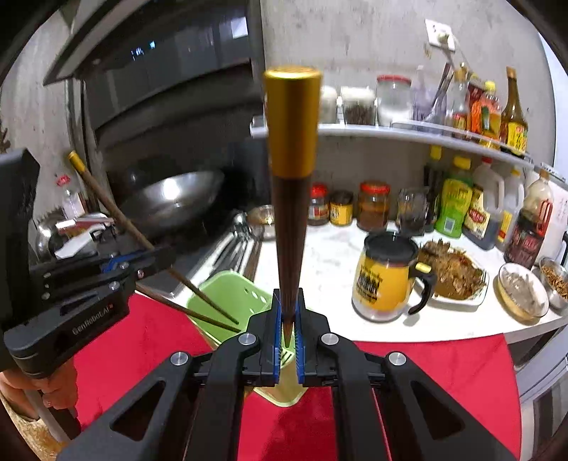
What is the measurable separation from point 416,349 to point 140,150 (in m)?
1.064

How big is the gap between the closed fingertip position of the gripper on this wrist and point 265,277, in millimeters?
340

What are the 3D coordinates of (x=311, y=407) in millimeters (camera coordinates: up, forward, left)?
(-217, 226, -33)

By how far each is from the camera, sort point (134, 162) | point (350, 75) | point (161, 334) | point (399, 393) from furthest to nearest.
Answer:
1. point (134, 162)
2. point (350, 75)
3. point (161, 334)
4. point (399, 393)

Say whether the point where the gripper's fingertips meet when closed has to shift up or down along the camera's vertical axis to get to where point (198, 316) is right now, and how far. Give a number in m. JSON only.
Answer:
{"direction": "down", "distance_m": 0.044}

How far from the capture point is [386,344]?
0.965ft

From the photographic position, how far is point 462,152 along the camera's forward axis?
41.7 centimetres

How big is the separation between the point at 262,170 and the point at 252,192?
0.087 metres

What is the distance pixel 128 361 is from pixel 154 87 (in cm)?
78.7

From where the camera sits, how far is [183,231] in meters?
0.560

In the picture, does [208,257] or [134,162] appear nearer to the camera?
[208,257]

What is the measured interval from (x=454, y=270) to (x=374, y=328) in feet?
0.772

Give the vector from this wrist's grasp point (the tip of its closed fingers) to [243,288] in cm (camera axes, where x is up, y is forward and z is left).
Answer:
(-2.4, 14.6, 5.7)

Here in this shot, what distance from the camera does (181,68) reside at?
1.476 feet

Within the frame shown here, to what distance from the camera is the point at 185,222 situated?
50.2 cm

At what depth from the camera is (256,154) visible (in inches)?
24.39

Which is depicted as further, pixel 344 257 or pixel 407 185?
pixel 407 185

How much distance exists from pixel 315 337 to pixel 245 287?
20.4 centimetres

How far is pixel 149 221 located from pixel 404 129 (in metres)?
0.606

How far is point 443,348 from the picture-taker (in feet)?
0.850

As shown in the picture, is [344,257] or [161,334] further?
[344,257]

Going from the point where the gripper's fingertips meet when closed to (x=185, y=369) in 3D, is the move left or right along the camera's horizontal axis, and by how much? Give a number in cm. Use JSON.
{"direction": "left", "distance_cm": 3.4}

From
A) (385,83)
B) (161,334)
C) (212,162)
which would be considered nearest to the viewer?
(161,334)

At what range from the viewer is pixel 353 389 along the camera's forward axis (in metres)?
0.050

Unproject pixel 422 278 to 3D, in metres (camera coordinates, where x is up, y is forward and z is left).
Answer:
(-0.050, 0.254, -0.185)

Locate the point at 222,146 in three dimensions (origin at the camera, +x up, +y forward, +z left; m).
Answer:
(0.305, 0.626, 0.202)

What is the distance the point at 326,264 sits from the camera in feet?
1.602
